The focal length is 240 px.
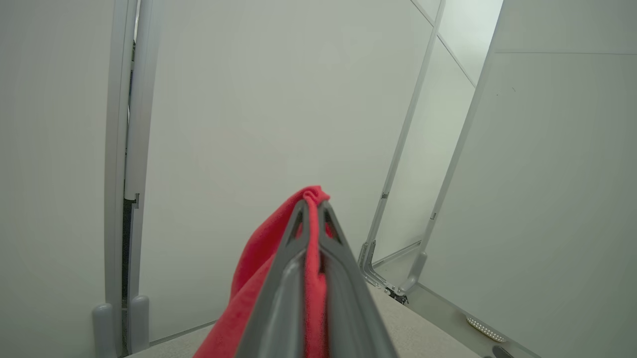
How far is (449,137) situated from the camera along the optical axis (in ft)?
4.889

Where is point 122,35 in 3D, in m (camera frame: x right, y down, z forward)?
(-0.335, -0.268, 0.399)

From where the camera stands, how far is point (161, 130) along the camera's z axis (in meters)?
0.488

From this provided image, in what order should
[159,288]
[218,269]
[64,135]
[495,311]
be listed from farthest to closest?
1. [495,311]
2. [218,269]
3. [159,288]
4. [64,135]

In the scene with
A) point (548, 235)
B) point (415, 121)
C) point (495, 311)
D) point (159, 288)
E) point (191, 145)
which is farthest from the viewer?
point (415, 121)

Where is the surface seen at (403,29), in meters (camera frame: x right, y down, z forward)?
(0.319, -0.600, 0.883)

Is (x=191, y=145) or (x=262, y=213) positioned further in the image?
(x=262, y=213)

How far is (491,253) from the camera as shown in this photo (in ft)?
3.145

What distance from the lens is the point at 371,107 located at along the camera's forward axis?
0.907m

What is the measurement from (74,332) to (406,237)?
153.5cm

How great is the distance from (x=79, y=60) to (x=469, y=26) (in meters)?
1.542

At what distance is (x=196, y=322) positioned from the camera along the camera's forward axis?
2.301 feet

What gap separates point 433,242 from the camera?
113.4 cm

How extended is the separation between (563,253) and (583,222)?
12.6 cm

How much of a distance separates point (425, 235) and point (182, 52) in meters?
1.150

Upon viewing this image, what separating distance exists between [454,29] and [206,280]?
1.446 metres

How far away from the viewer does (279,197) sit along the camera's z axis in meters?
0.754

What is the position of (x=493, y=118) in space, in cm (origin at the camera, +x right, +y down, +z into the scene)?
(71.5, -29.6, 96.6)

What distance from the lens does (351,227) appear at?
108.6 cm

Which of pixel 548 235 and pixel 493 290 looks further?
pixel 493 290

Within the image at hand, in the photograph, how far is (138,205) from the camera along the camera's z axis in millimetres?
503

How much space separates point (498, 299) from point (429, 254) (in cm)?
31.0
